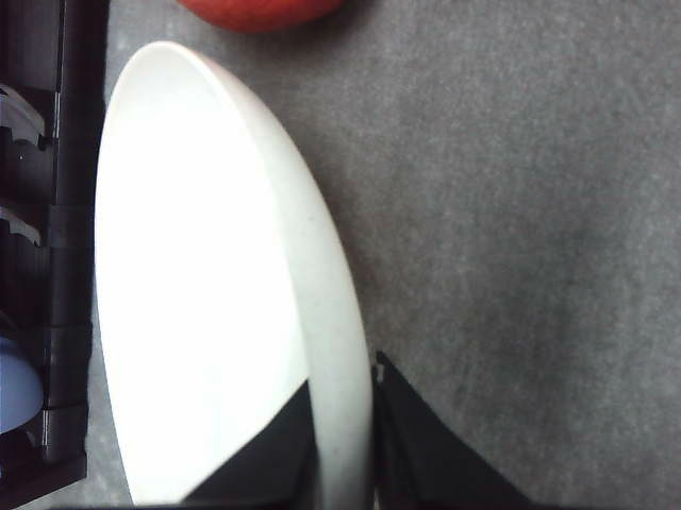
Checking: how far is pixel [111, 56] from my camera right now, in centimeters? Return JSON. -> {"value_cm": 25.6}
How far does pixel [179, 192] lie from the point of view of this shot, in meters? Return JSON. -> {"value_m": 0.212}
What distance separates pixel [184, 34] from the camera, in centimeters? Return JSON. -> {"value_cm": 22.2}
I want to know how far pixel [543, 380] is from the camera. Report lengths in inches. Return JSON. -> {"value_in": 5.5}
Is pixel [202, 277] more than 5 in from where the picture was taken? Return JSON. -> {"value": true}
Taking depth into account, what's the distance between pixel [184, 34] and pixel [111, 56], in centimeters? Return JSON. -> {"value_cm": 6.1}
